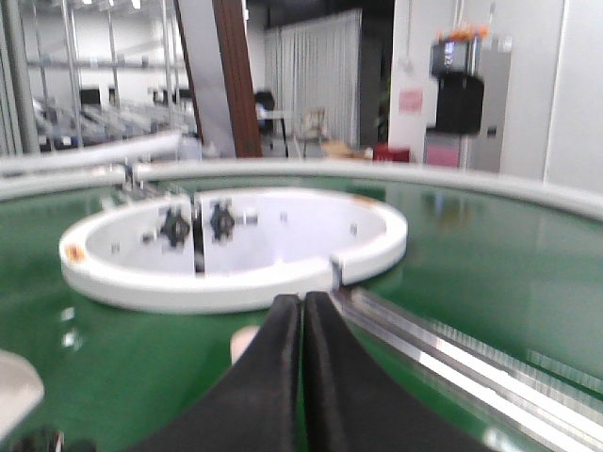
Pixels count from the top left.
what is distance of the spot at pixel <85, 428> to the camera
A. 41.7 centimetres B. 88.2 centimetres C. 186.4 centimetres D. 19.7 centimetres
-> A
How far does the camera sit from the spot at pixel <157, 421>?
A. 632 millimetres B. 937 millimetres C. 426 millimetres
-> C
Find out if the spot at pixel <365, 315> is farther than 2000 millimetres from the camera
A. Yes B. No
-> B
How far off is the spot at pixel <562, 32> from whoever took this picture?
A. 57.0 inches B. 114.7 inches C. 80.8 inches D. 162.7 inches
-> B
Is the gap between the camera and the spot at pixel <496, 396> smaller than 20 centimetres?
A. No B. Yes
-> A
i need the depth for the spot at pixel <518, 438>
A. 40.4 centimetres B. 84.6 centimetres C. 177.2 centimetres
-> A
